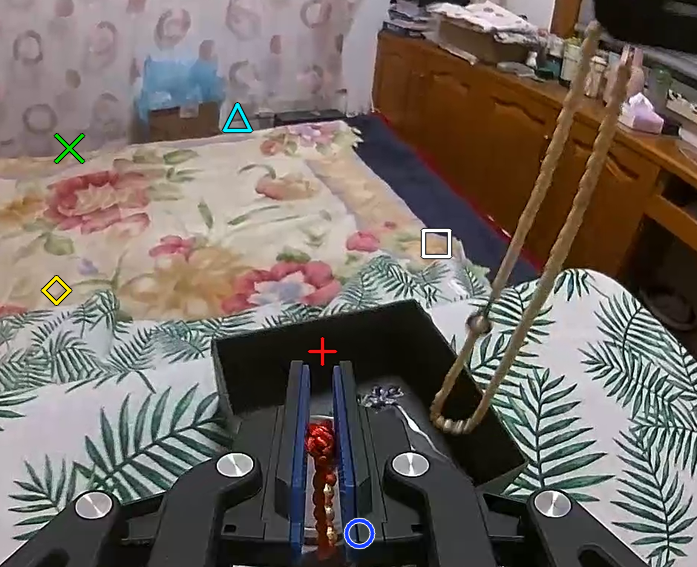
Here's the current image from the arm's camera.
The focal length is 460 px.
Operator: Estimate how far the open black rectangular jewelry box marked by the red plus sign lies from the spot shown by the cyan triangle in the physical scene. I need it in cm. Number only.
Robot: 191.9
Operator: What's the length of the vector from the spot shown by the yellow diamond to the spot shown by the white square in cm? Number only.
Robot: 75.4
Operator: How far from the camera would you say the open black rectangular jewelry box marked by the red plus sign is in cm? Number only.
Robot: 27.0
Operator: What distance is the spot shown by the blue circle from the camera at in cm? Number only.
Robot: 7.0
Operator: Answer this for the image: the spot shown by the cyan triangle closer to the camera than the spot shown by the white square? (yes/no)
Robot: No
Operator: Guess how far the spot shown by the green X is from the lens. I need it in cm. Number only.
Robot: 164.6
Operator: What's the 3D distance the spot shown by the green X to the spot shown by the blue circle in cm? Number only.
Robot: 207.8
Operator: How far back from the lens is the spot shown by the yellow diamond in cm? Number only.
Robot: 69.4
